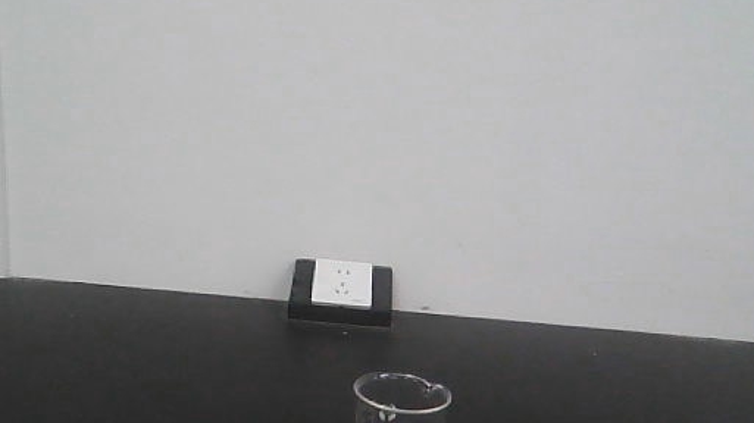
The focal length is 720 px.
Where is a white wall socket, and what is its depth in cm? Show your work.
Pixel: (341, 282)
Edges: (312, 281), (370, 285)
Span in the image = √((370 - 312)² + (285 - 281)²) = 58 px
Physical span ≈ 8.3 cm
Distance = focal length · physical span / span in the image = 720 · 8.3 / 58 = 103.0 cm
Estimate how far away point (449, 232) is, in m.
1.06
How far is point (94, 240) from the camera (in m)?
1.05
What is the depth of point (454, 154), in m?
1.03
